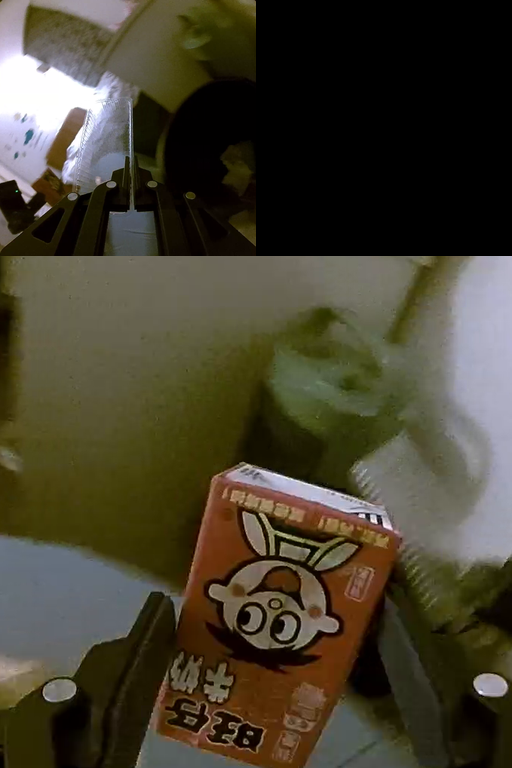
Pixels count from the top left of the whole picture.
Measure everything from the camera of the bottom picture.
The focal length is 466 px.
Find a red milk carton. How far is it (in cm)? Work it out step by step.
Position in the image: (285, 578)
Edges: (183, 594), (360, 650)
Size in the image = sqrt((360 - 183)**2 + (650 - 594)**2) = 186 px
Real size ~ 4.4 cm
Depth = focal length * real size / size in the image = 466 * 4.4 / 186 = 11.0 cm
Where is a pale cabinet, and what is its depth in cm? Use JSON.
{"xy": [173, 344], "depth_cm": 61.0}
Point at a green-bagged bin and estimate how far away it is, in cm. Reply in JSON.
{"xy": [330, 389], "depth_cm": 53.8}
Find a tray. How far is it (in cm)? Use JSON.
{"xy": [60, 573], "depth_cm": 26.1}
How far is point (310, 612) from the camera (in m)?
0.103
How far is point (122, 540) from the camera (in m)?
0.849
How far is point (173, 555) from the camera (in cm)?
92.2
